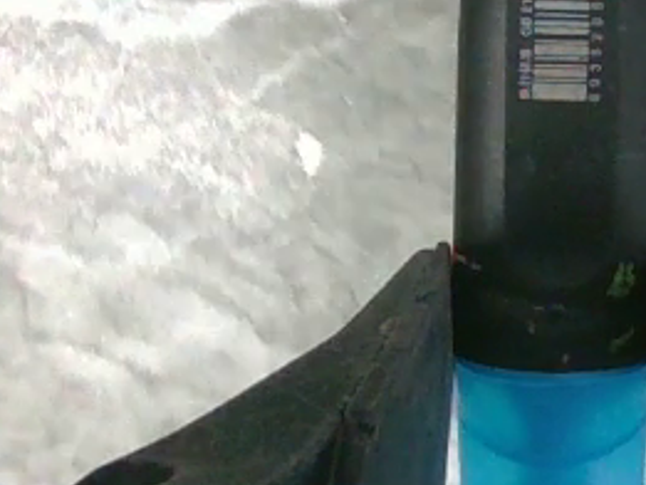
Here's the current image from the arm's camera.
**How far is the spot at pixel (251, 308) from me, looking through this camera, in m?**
0.181

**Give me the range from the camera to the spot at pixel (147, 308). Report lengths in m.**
0.186

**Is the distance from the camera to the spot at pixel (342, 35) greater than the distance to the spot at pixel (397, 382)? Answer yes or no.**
yes

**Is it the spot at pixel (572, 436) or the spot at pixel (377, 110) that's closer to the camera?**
spot at pixel (572, 436)

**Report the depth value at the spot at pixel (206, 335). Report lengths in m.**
0.185

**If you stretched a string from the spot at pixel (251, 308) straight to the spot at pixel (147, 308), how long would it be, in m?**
0.017

